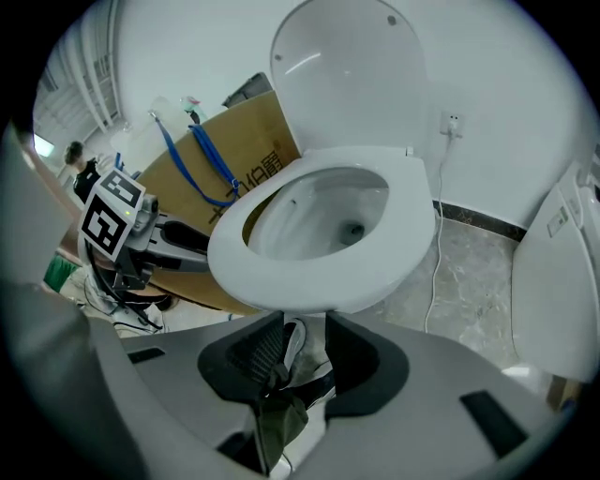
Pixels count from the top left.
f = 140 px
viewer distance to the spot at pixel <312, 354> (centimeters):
46.7
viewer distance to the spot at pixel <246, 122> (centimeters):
34.7
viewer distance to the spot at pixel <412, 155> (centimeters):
24.5
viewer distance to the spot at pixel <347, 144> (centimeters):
33.1
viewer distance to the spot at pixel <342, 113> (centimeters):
26.9
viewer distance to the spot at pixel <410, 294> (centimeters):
45.2
